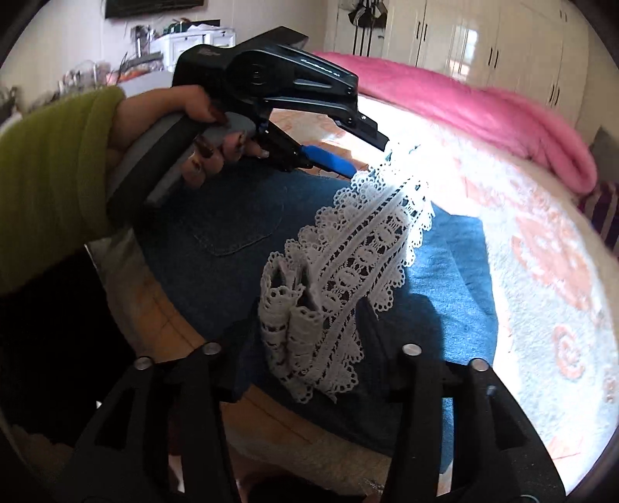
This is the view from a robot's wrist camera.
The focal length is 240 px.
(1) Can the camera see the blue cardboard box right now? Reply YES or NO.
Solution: NO
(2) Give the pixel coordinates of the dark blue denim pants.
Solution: (x=232, y=217)
